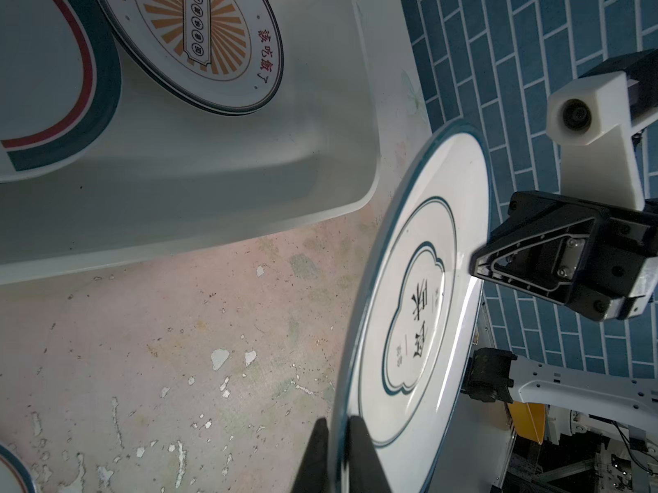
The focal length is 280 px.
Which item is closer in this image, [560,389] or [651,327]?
[560,389]

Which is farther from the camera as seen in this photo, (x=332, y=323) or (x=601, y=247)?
(x=332, y=323)

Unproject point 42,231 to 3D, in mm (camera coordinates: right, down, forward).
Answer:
(-211, -10, 213)

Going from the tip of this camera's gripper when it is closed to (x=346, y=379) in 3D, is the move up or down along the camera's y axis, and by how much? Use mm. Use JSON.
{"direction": "up", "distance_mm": 25}

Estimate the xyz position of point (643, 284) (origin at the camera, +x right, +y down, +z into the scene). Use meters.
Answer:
(0.193, 0.021, 0.162)

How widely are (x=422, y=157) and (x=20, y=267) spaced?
20.0 cm

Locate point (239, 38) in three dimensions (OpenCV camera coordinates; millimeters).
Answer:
(-99, -216, 331)

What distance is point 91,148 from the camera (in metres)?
0.219

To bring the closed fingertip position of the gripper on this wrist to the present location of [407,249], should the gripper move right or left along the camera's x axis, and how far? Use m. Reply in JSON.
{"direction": "right", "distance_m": 0.033}

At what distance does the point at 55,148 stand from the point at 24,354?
0.463 feet

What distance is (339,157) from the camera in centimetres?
39.0

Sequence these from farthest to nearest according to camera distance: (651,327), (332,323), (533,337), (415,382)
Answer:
(533,337), (651,327), (332,323), (415,382)

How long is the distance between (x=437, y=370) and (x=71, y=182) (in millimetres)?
307

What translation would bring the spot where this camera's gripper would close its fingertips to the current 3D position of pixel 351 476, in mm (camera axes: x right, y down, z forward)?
(4, -3, -23)

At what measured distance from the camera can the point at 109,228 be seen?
0.240m

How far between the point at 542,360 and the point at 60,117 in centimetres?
103.9

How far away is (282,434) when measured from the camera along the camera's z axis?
32.7 cm

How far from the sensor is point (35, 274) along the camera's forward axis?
0.487ft

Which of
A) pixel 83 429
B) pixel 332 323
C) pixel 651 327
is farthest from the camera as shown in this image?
pixel 651 327

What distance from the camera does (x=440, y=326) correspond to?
0.561ft

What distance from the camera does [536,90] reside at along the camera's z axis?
574 millimetres

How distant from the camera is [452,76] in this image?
667 millimetres

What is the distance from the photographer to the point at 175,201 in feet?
0.909

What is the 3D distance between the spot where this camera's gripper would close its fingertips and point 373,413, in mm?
29

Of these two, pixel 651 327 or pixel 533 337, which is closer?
pixel 651 327

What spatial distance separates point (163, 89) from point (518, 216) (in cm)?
33.7

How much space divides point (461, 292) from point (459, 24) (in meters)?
0.678
